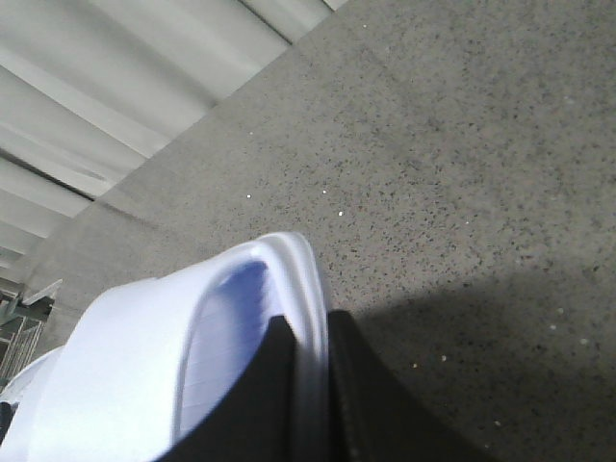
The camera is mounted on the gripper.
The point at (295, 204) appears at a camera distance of forty-five centimetres.
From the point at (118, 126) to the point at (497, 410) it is seventy-four centimetres.
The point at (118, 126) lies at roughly seventy-nine centimetres from the camera.
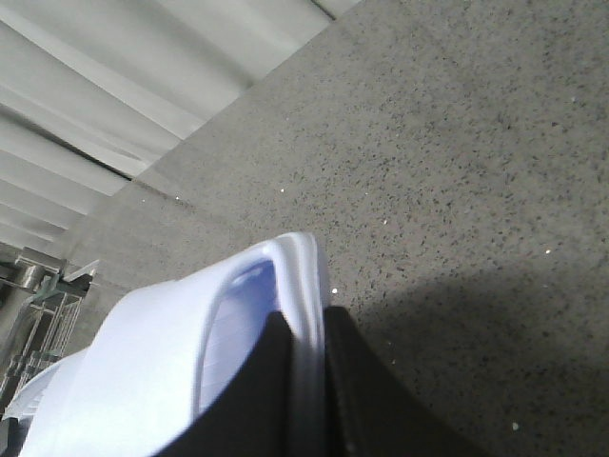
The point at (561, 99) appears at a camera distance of twenty-seven centimetres.
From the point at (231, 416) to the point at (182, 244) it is fifty-six centimetres.
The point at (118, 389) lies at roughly fifteen centimetres from the camera.
